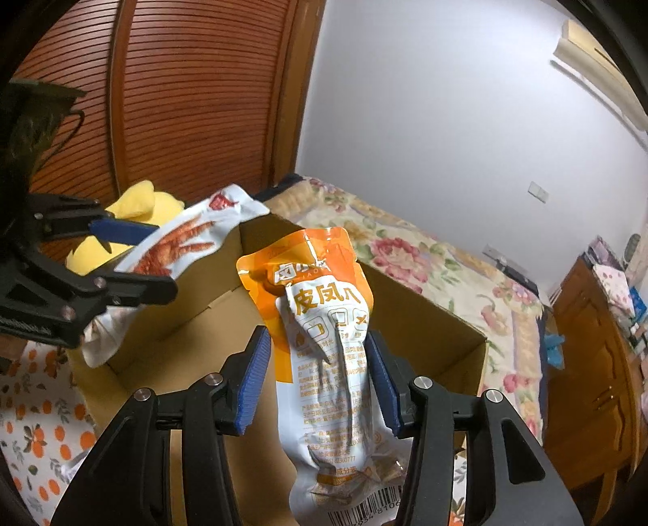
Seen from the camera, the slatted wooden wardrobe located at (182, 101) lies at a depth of 58.4 cm.
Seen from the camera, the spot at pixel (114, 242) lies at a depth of 14.4 cm.
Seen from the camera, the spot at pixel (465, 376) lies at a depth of 16.3 cm.
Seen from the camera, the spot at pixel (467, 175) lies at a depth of 140.8 cm.
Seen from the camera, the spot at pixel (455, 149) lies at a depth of 137.1 cm.
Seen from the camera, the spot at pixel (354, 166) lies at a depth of 187.0 cm.
